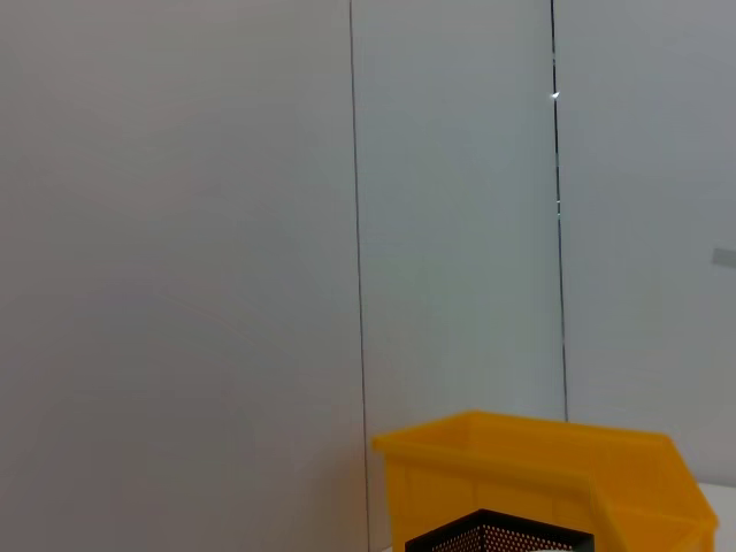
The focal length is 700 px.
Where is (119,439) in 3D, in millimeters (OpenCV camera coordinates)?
(-157, 105, 459)

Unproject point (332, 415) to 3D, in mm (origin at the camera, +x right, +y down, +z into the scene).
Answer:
(-24, 119, 610)

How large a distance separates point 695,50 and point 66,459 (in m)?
0.806

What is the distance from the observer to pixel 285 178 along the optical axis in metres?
0.573

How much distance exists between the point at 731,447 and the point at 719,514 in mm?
127

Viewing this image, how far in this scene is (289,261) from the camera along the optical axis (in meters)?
0.574

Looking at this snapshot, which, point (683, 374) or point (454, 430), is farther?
point (683, 374)

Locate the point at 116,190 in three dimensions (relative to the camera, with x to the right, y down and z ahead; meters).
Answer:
(-0.159, -0.058, 0.459)

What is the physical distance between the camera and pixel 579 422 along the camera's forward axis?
36.78 inches

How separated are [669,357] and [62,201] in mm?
720

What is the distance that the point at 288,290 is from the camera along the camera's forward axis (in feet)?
1.876

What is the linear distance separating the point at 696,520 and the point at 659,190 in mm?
465

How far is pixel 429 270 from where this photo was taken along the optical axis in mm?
720

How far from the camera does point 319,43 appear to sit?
60.9 centimetres

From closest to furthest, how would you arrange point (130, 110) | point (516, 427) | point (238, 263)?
point (130, 110)
point (238, 263)
point (516, 427)

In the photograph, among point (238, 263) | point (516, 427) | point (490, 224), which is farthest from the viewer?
point (490, 224)

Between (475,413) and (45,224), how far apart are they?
410 mm

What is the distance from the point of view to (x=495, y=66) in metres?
0.832

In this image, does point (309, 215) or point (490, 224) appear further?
point (490, 224)

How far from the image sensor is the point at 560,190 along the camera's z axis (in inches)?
37.26

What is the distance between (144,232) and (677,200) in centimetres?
65.6

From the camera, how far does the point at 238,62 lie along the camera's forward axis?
54.0 cm

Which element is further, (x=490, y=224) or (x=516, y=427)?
(x=490, y=224)
